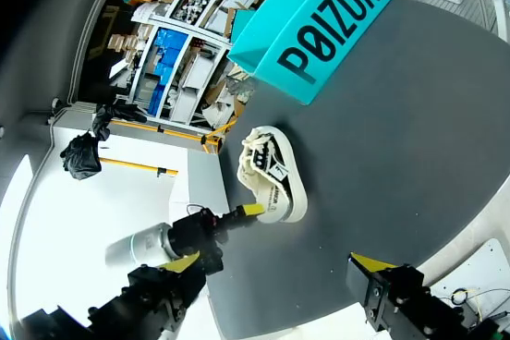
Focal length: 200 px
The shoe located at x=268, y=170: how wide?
Approx. 113 millimeters.
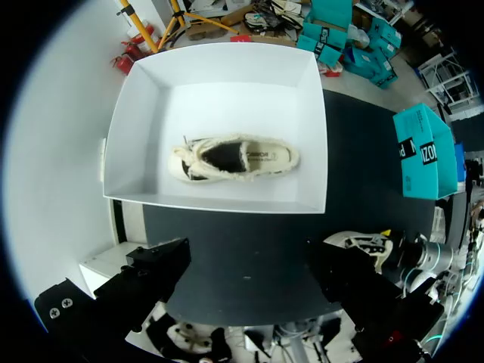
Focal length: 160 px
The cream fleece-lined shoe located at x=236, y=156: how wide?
Approx. 75 millimeters.
